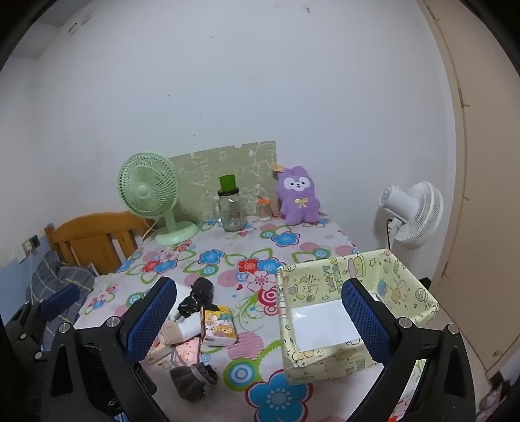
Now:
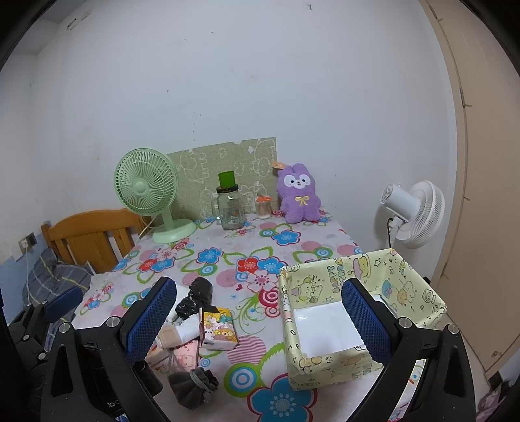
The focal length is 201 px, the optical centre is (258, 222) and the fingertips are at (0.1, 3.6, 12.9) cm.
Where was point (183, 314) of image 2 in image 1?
[185, 312]
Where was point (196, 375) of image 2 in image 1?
[197, 369]
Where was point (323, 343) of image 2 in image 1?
[319, 339]
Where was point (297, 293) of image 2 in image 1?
[294, 292]
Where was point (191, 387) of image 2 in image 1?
[192, 380]
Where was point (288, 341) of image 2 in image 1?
[282, 335]
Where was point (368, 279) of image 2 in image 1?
[363, 279]
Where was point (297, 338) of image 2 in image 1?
[291, 333]
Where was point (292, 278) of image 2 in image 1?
[289, 277]
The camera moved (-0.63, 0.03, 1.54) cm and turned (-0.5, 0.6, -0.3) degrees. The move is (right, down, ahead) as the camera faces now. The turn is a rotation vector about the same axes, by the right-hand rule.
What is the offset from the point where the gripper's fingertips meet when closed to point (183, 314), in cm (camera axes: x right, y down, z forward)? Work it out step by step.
Match in image 1: (185, 312)
Lens distortion: too large to triangulate
Depth by eye ≈ 29.9 cm
Right of the camera ≈ -12.8 cm
Down from the camera ≈ 15.7 cm
From the fingertips = (right, down, depth) - fingertips = (-12.8, 15.7, 29.9) - (0.1, 3.6, 12.9) = (-12.9, 12.1, 17.0) cm
Between the fingers? no
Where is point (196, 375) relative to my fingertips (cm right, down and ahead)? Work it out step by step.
Match in image 1: (197, 369)
Lens distortion: too large to triangulate
Depth by eye ≈ 17.9 cm
Right of the camera ≈ -7.4 cm
Down from the camera ≈ 18.3 cm
From the fingertips = (right, down, depth) - fingertips = (-7.4, 18.3, 17.9) - (0.1, 3.6, 12.9) = (-7.5, 14.7, 5.0) cm
Between the fingers? no
